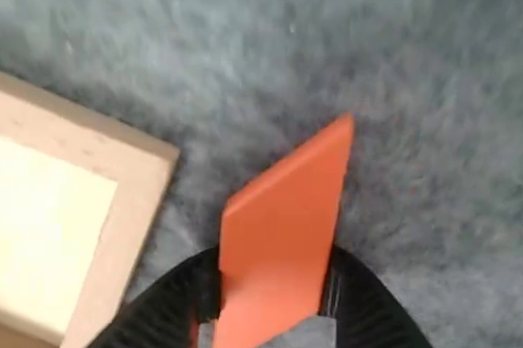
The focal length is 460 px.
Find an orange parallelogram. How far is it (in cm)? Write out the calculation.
Pixel: (278, 221)
Edge pixels: (221, 230), (329, 252)
Size in pixels = sqrt((329 - 221)**2 + (252 - 230)**2) = 110 px
True size ~ 2.5 cm
Distance = focal length * true size / size in pixels = 460 * 2.5 / 110 = 10.5 cm
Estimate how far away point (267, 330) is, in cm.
11.9
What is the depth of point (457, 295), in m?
0.121
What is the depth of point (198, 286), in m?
0.107
